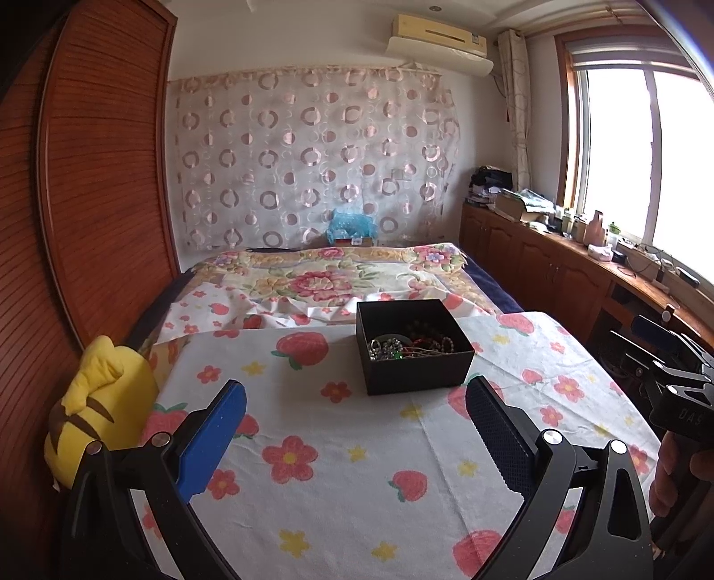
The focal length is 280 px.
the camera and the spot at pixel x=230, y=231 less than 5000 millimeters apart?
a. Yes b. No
a.
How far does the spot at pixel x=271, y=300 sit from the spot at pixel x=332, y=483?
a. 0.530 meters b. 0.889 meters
b.
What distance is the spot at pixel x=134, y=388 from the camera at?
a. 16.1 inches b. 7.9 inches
a.
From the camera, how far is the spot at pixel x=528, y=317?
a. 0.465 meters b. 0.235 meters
a.
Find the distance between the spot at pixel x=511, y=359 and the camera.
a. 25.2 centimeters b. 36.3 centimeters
b.
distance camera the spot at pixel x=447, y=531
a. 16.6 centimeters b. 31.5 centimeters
a.
